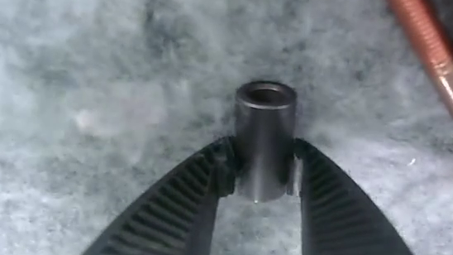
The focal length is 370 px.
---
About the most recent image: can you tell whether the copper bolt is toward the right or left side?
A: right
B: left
A: right
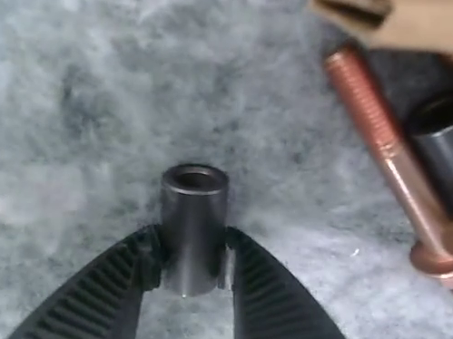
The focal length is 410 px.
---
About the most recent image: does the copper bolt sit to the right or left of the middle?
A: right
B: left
A: right
